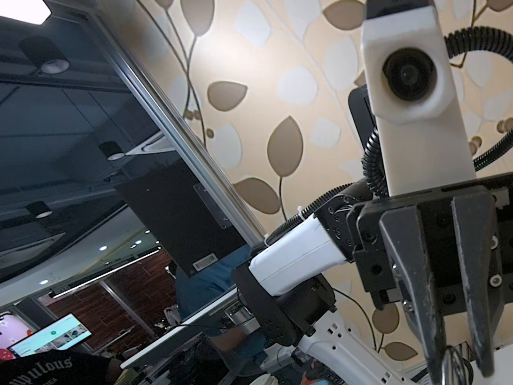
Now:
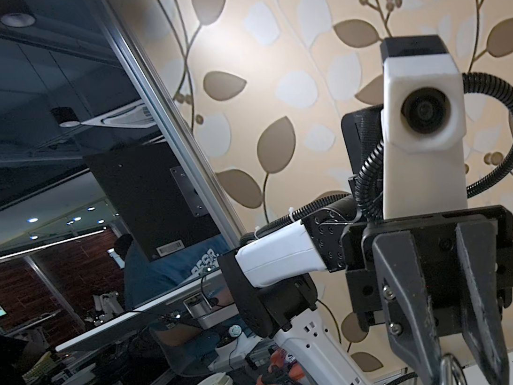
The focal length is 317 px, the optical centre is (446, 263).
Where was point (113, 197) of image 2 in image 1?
[147, 220]
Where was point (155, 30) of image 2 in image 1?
[155, 50]
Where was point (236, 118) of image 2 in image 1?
[243, 126]
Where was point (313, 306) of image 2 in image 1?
[333, 308]
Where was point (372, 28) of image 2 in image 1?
[361, 5]
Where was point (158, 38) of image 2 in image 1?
[159, 58]
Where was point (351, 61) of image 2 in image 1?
[345, 46]
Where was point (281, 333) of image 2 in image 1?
[305, 339]
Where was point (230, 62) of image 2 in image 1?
[229, 70]
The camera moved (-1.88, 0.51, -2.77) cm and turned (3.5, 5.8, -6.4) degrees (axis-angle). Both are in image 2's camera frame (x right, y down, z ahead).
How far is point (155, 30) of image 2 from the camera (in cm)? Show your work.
Match in image 1: (155, 50)
Lens distortion: small, but non-square pixels can throw off triangulation
Depth ≈ 59.2 cm
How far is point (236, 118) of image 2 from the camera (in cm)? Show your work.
Match in image 1: (243, 126)
Lens distortion: small, but non-square pixels can throw off triangulation
Depth ≈ 64.4 cm
